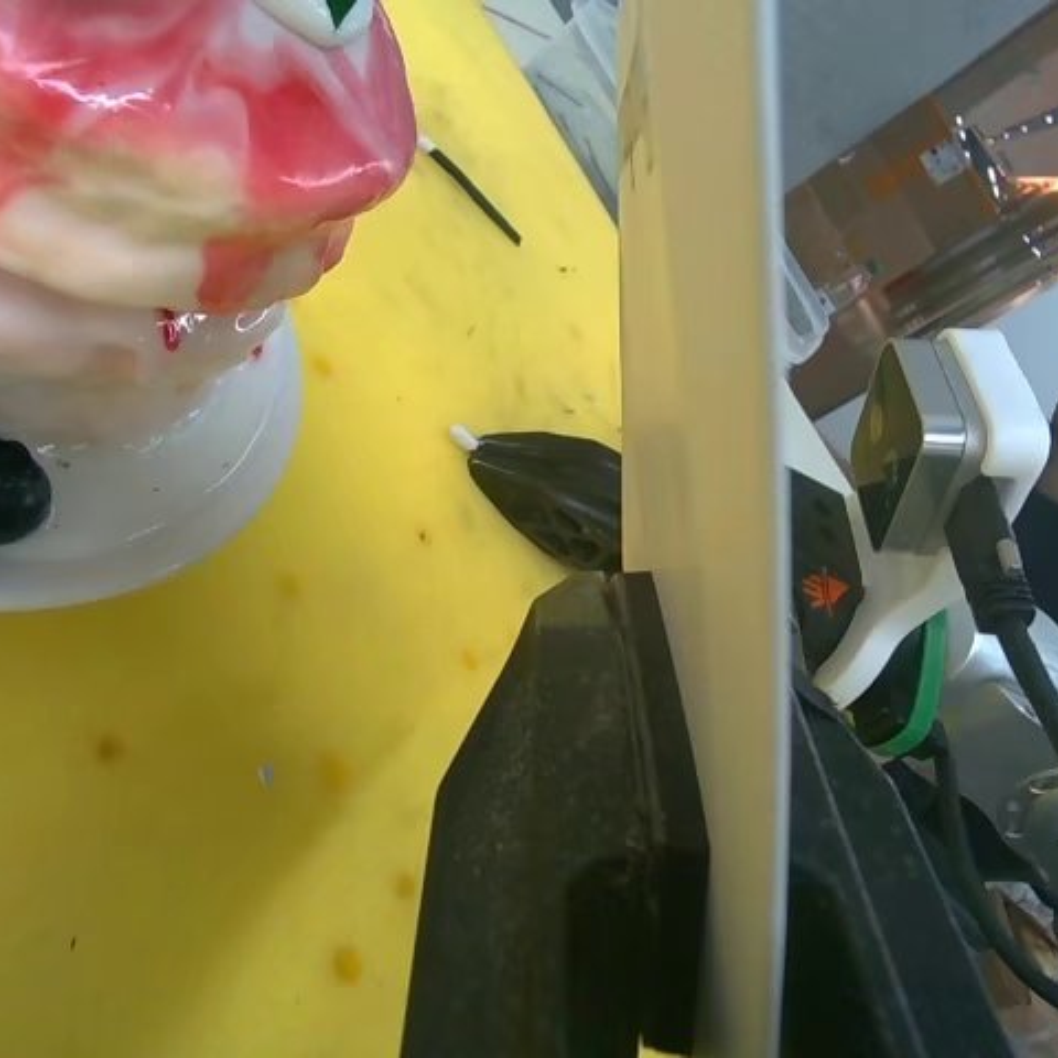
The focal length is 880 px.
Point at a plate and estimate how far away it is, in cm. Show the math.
Pixel: (146, 508)
Edge pixels: (65, 448), (133, 589)
Size in the image = √((133 − 65)² + (589 − 448)²) = 157 px
Physical size ≈ 2.2 cm
Depth = focal length × physical size ÷ size in the image = 880 × 2.2 ÷ 157 = 12.3 cm
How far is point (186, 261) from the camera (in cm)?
10.0
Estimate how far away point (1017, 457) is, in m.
0.171
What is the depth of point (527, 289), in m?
0.324
